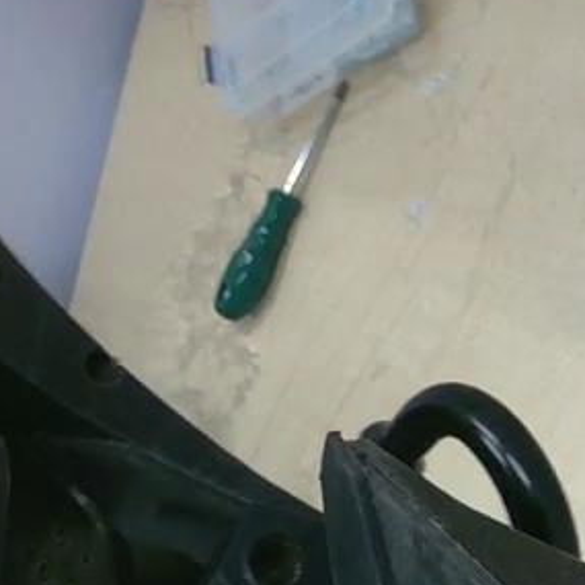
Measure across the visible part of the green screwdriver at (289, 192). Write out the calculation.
True size ≈ 15.7 cm
Endpoints: (228, 316), (344, 83)
Apparent size = √((344 − 228)² + (316 − 83)²) = 260 px
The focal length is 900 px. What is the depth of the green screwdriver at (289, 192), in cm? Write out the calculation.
Depth = focal length × true size / apparent size = 900 × 15.7 / 260 = 54.3 cm
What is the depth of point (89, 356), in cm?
19.8
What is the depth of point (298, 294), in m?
0.54
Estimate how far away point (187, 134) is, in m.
0.66
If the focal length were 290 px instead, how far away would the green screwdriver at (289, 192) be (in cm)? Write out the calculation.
Depth = focal length × true size / apparent size = 290 × 15.7 / 260 = 17.5 cm
